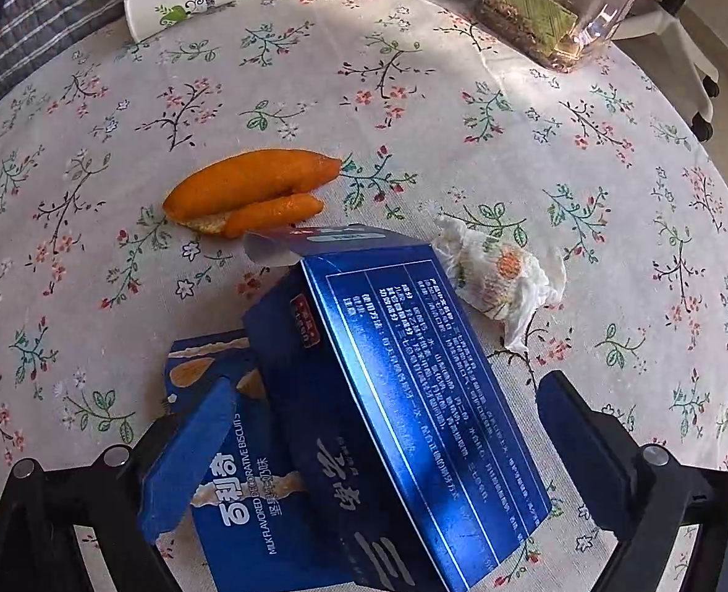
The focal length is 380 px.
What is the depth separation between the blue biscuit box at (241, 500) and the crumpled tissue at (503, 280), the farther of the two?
2.1 cm.
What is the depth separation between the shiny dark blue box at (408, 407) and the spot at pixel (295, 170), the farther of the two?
6.0 cm.
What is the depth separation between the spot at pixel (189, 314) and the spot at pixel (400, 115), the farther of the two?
3.4 cm.
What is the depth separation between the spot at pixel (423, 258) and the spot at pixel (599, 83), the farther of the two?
8.3 cm.
